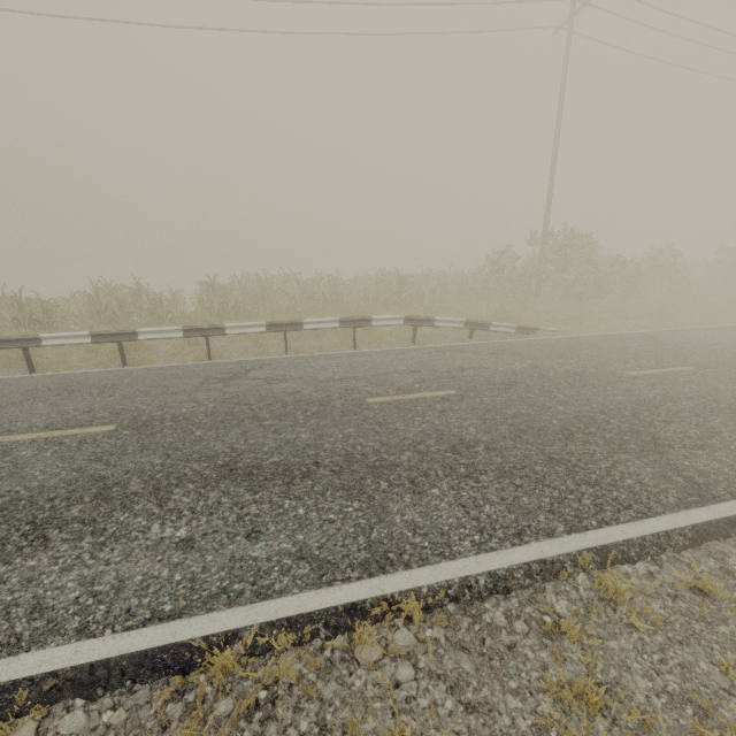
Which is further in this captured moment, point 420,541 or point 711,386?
point 711,386

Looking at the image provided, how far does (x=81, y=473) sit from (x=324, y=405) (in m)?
3.50

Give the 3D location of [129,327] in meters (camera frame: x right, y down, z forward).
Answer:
(-8.20, -1.40, 12.65)

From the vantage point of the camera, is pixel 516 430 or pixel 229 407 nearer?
pixel 516 430

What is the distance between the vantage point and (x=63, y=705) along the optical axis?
254cm

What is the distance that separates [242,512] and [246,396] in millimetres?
3228

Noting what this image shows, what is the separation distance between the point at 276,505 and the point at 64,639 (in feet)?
6.36

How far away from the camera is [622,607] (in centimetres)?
323

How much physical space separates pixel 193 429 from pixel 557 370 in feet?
24.5

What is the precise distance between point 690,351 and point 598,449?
7015 millimetres

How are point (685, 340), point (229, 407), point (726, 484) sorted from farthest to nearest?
point (685, 340), point (229, 407), point (726, 484)

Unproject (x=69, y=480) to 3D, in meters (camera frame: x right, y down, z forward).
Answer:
(-3.69, 1.39, 4.55)

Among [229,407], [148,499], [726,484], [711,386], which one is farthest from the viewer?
[711,386]

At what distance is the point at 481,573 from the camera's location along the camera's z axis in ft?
11.2

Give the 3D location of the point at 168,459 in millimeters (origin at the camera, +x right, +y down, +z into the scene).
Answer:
(-2698, 1236, 4977)

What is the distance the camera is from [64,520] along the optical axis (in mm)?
3943

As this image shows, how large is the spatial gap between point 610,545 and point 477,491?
4.47 feet

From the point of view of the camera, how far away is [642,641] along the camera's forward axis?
297cm

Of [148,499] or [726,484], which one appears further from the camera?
[726,484]

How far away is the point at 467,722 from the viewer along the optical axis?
2.47 m

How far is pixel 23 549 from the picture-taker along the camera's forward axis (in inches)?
141

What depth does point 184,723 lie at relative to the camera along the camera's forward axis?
2.46 m
